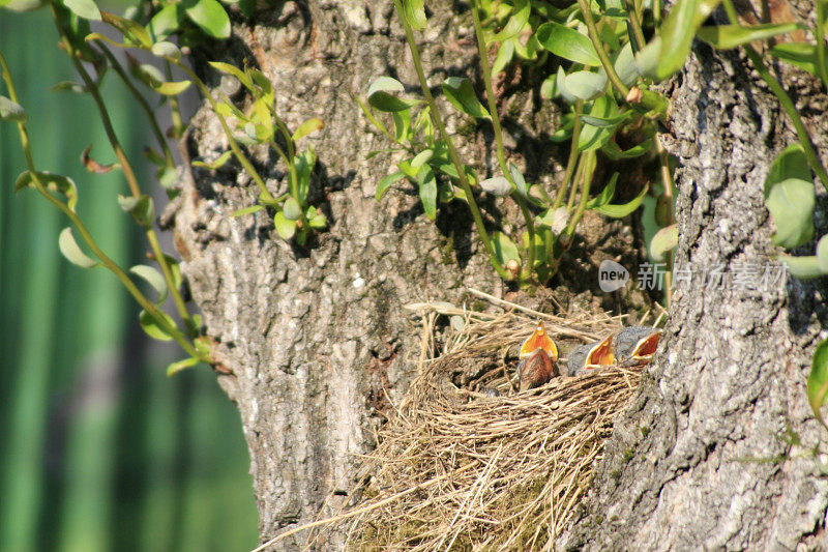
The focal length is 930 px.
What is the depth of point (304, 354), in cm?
79.9
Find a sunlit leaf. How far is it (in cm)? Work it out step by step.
Location: (567, 44)
Edges: (538, 28), (600, 61)
Span in the image = √((600 − 538)² + (61 − 28)²) = 70 px
Physical span ≈ 4.7 cm
Depth = focal length × physical span ÷ span in the image = 930 × 4.7 ÷ 70 = 62.4 cm
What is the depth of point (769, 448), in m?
0.559
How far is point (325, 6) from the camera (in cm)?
78.4
